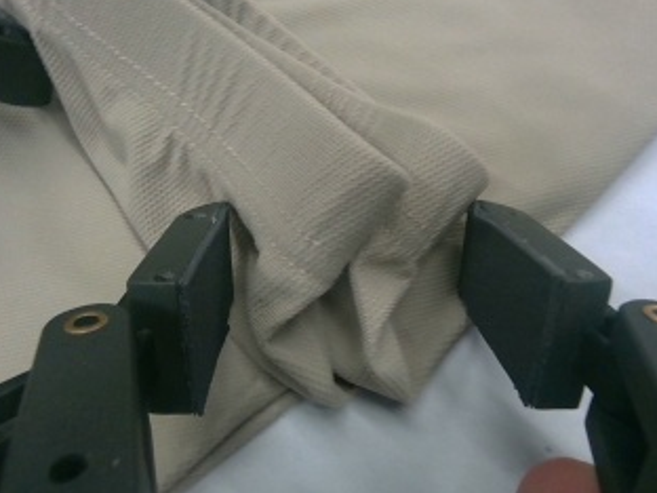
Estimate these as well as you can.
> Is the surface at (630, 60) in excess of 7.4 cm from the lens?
yes
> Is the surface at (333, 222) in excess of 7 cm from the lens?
yes
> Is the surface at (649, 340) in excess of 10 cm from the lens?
no
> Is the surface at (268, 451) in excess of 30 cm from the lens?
no
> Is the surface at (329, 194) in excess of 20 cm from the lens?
no
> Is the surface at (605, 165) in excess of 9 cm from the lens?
yes
